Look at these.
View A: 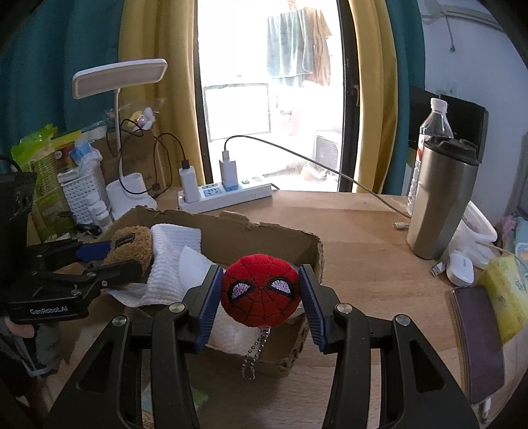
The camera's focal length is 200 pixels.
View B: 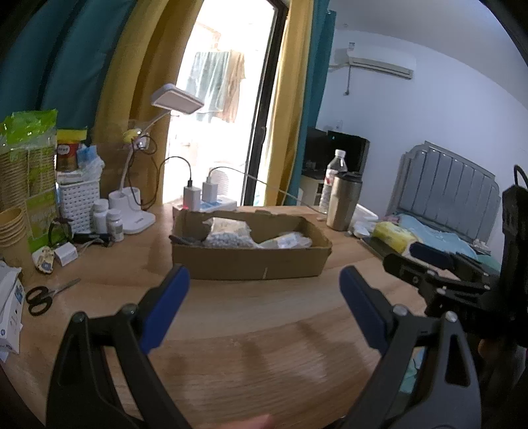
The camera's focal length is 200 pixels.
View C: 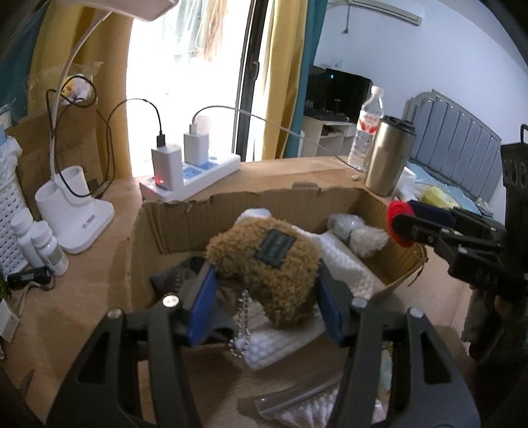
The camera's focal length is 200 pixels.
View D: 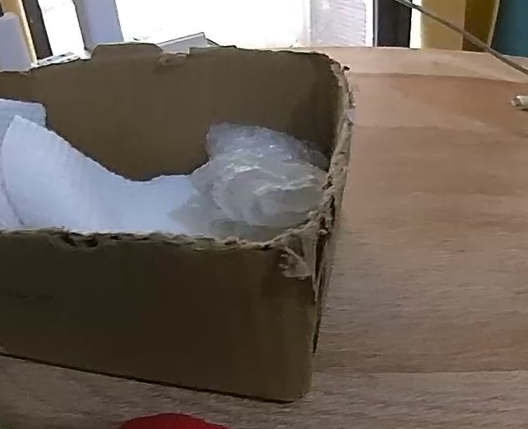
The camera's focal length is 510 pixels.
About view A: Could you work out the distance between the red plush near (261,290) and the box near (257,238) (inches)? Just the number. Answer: 4.2
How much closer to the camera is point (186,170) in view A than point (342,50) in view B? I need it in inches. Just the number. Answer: 53.9
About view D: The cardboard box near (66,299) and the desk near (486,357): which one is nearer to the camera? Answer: cardboard box
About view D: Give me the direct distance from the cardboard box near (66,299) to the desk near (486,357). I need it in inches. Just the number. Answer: 5.5
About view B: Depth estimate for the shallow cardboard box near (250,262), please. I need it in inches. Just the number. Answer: 11.8
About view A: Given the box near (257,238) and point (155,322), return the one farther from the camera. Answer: box near (257,238)
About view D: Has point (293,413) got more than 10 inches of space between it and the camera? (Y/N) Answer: N.
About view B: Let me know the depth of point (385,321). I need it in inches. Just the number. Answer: 2.6
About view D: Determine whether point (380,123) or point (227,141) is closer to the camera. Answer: point (227,141)
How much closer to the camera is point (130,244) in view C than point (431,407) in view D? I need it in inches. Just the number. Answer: 1.0
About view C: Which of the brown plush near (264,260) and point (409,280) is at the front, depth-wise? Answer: brown plush near (264,260)
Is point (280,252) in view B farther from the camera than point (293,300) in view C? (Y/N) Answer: Y.
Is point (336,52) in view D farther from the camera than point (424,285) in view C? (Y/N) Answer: Y.
